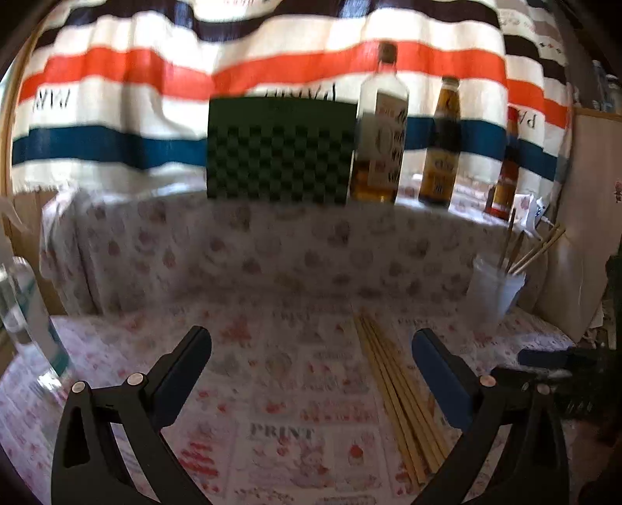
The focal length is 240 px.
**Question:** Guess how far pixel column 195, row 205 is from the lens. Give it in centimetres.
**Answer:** 29.4 centimetres

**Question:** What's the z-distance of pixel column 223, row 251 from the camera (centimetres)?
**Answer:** 32.0 centimetres

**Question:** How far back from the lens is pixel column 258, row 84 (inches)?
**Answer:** 11.5 inches

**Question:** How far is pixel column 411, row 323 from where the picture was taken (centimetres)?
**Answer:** 31.2 centimetres

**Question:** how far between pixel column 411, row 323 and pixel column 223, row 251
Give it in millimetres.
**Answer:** 285 millimetres

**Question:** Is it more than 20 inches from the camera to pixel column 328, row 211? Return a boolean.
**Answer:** false

